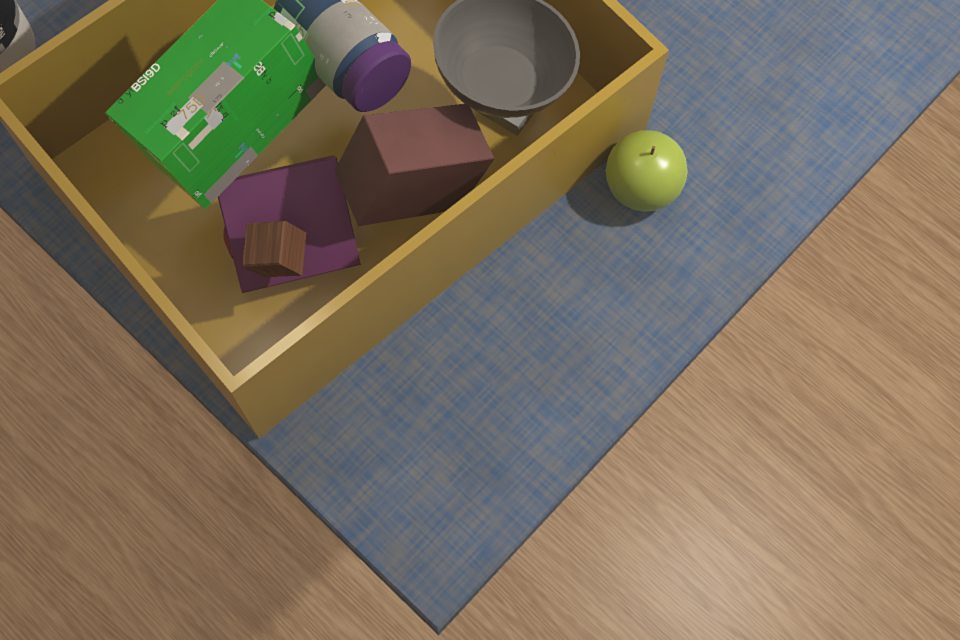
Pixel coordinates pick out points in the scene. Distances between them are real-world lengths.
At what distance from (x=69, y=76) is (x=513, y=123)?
344 mm

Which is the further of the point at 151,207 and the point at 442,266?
the point at 151,207

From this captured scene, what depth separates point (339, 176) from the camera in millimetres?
925

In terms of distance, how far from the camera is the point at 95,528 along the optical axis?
6.001 ft

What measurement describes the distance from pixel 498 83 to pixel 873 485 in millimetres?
1177

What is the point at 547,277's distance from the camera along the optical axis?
3.196 ft

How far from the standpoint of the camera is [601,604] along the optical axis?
5.912 ft

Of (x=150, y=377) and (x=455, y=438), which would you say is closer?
(x=455, y=438)

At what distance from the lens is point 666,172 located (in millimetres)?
946

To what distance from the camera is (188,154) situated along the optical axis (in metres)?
0.852

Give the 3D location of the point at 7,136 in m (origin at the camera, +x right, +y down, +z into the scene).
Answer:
(-0.385, -0.150, 1.009)

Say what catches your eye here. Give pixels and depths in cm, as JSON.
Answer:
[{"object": "cube", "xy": [274, 249], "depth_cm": 88.5}, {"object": "box", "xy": [219, 96], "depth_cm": 84.4}]

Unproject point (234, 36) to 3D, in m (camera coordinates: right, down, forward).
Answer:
(-0.170, -0.197, 0.859)

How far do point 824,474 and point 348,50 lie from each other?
4.085ft

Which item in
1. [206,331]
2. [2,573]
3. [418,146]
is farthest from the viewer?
[2,573]

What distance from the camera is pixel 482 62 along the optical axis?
94.3 centimetres

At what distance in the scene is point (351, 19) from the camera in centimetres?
88.4

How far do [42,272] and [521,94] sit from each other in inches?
49.75
